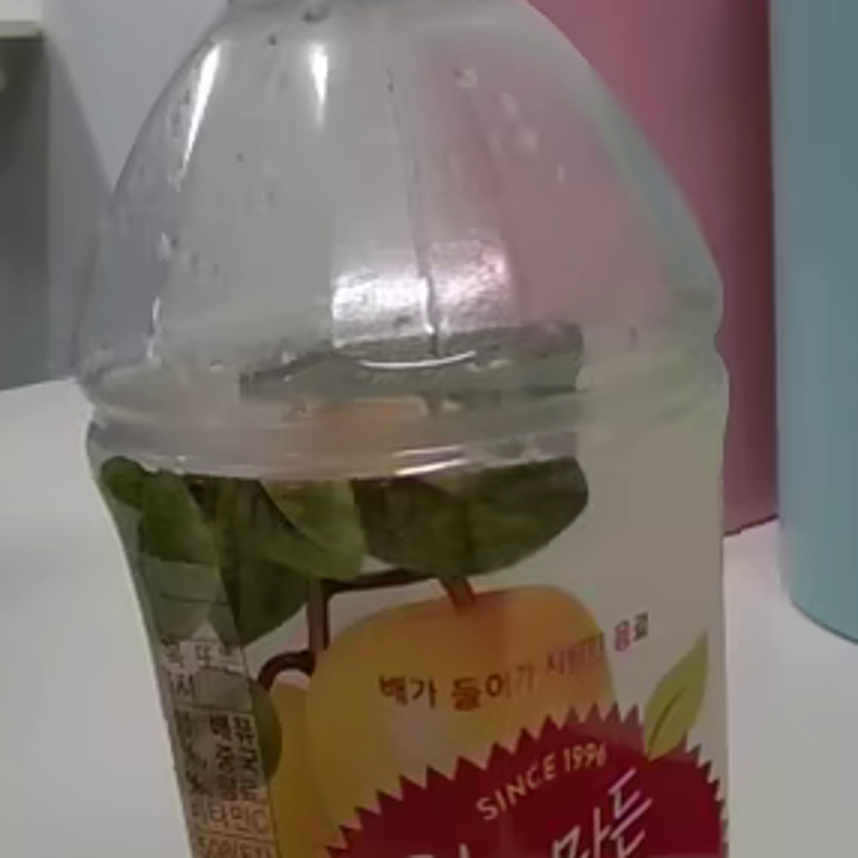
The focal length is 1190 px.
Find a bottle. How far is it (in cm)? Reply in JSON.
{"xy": [409, 424], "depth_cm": 9.8}
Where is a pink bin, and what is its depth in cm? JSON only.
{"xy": [682, 28], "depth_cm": 39.9}
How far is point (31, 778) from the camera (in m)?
0.341
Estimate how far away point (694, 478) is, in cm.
11.5
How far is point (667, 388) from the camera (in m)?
0.108
